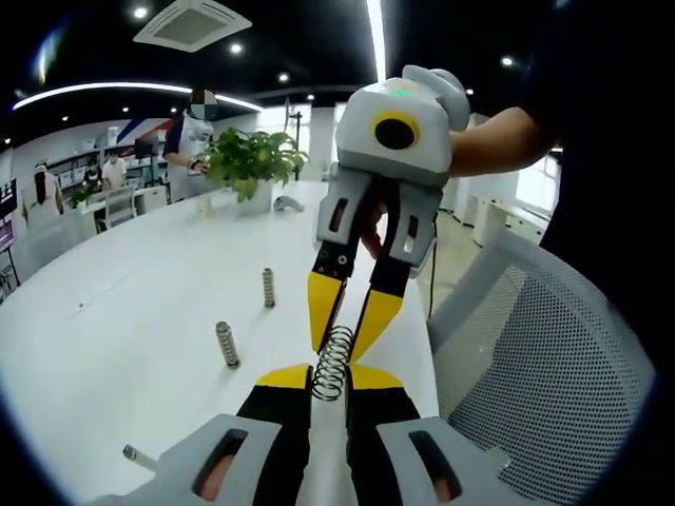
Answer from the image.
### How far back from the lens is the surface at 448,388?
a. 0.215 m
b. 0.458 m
a

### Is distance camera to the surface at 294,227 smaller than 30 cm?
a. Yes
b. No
b

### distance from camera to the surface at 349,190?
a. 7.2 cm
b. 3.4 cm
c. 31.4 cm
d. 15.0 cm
d

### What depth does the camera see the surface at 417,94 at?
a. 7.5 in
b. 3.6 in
b

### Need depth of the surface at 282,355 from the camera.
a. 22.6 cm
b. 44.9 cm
a

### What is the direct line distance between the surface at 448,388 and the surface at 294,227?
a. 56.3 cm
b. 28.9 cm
a

